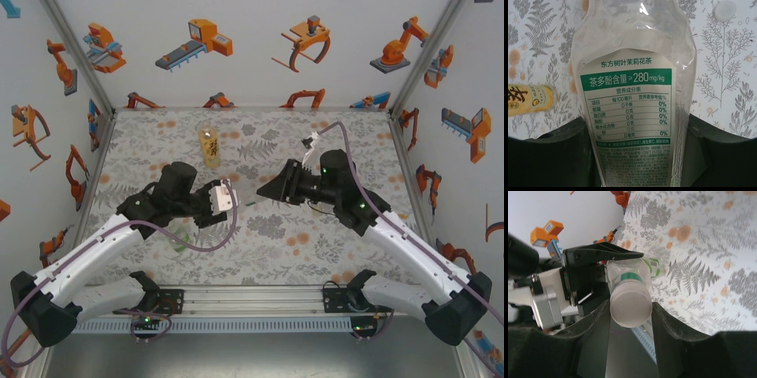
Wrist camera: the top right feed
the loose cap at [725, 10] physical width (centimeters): 4
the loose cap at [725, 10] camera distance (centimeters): 29
